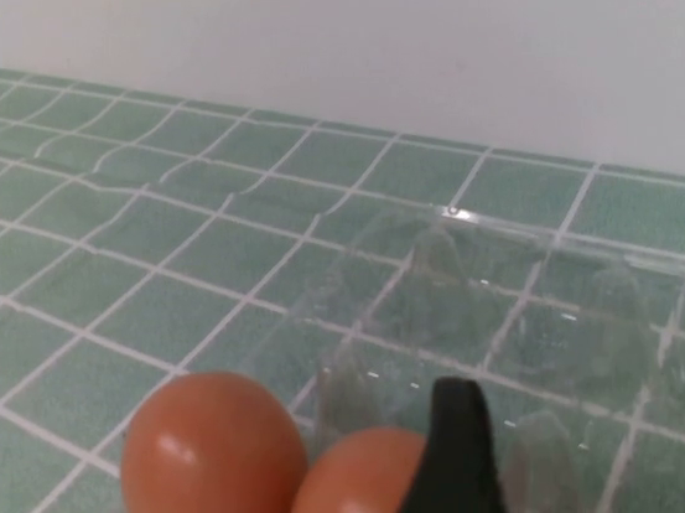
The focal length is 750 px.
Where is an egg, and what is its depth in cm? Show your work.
Position in the image: (214, 445)
Edges: (125, 442), (301, 442)
Apparent size = 301 - 125 = 176 px
Physical size ~ 4.0 cm
Distance = focal length * physical size / apparent size = 750 * 4.0 / 176 = 17.0 cm
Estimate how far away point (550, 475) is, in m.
0.209
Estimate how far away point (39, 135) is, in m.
0.428
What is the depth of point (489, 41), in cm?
31.8
